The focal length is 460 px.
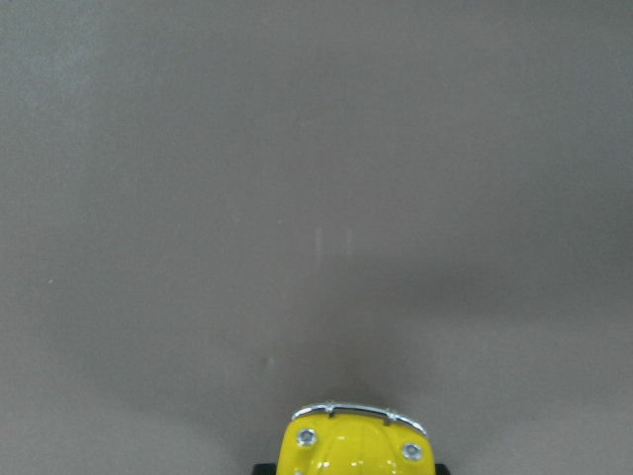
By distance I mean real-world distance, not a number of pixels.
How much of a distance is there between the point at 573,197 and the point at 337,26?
119 millimetres

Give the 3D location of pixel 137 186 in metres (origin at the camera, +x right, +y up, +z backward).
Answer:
(-0.068, 0.020, -0.176)

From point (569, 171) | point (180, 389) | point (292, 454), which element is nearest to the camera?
point (292, 454)

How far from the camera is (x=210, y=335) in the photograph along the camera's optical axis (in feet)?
0.553

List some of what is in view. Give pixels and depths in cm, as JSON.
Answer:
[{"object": "silver bumper", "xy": [352, 408], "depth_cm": 14.3}]

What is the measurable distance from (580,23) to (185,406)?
0.737ft

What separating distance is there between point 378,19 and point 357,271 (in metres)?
0.107

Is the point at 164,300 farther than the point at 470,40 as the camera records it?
No

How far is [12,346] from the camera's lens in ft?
0.537

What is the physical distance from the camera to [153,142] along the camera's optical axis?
0.179 metres

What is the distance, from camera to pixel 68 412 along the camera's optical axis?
6.36 inches

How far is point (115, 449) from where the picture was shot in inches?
6.32

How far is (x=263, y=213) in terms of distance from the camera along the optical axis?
6.97 inches

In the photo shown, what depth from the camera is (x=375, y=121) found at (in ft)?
0.609

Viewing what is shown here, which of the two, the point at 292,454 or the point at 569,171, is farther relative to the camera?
the point at 569,171

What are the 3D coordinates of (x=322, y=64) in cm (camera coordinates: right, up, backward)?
(0.3, 7.2, -18.8)

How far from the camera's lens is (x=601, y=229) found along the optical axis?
0.604 feet

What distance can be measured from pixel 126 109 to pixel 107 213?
0.138 ft
